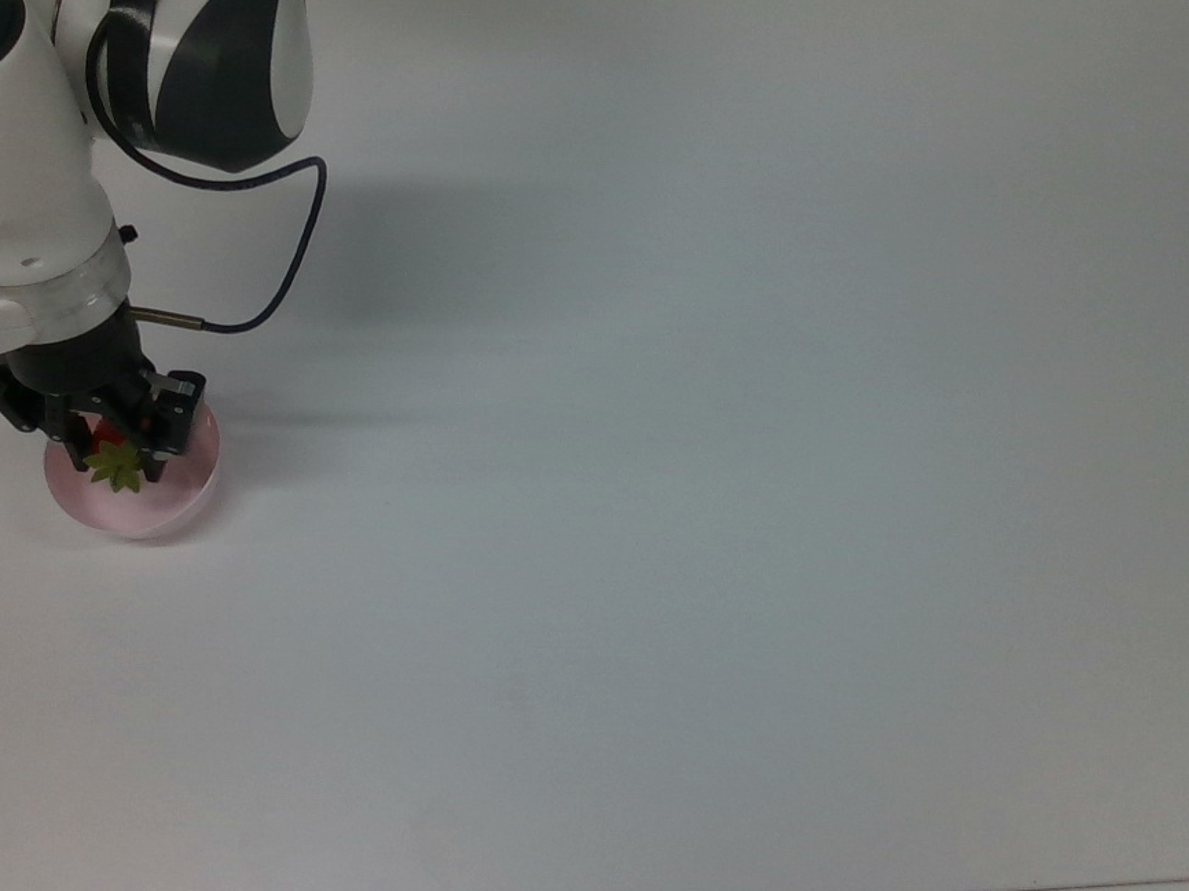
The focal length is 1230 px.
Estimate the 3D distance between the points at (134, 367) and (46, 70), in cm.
21.3
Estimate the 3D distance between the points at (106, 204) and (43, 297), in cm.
5.8
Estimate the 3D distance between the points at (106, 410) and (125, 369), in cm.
4.0
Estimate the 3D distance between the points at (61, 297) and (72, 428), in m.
0.19
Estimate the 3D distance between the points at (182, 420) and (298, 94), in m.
0.23
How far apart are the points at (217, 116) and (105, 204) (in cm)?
8.4
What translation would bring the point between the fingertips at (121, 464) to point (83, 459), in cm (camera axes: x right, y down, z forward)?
-2.1, -0.3, -1.2
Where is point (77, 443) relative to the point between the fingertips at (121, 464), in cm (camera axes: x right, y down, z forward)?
-1.9, -1.5, -2.6
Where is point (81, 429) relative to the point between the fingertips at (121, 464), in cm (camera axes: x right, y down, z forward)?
-1.8, -2.4, -2.3
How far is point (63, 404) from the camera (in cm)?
74.2
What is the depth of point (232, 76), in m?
0.60
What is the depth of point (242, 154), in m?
0.63
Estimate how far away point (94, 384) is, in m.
0.70
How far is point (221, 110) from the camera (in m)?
0.60
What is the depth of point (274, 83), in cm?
61.4
